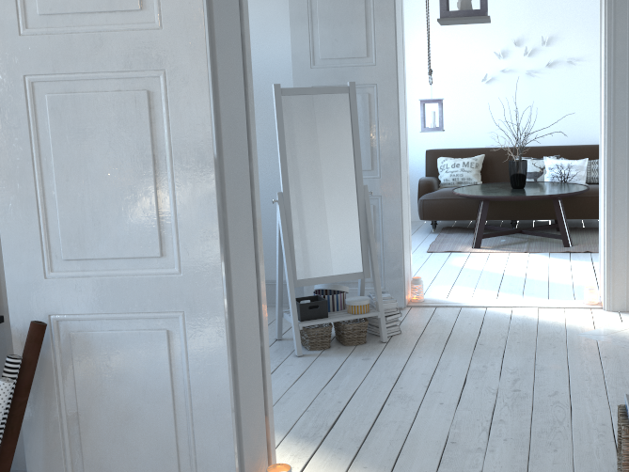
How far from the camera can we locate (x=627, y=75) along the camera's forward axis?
194 inches

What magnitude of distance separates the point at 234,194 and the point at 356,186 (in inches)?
88.9

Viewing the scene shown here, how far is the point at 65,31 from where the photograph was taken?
246cm

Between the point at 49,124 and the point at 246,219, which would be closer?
the point at 49,124

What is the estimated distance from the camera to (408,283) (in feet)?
18.6

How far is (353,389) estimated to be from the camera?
13.3 feet

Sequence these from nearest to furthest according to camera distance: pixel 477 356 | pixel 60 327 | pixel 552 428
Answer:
1. pixel 60 327
2. pixel 552 428
3. pixel 477 356

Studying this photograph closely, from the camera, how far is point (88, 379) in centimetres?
262

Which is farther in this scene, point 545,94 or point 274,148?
point 545,94

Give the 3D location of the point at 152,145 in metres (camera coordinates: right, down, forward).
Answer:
(-0.47, -0.27, 2.49)

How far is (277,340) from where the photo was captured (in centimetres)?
496

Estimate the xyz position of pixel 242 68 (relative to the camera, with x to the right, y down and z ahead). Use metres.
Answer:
(-0.23, -0.54, 2.70)

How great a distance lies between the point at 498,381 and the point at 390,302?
1.01 meters

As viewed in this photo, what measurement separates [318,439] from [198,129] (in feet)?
5.16

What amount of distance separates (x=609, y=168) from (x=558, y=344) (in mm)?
1229

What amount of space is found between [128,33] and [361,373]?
2.37 m

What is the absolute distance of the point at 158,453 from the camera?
8.65 feet

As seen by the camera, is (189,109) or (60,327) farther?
(60,327)

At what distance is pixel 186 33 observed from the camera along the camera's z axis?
242 cm

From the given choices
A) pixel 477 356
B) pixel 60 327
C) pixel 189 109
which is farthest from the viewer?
pixel 477 356

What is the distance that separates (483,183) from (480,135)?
36.3 inches

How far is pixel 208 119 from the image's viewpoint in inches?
96.5

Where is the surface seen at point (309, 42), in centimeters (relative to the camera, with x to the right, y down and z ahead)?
(-3, -123, 532)
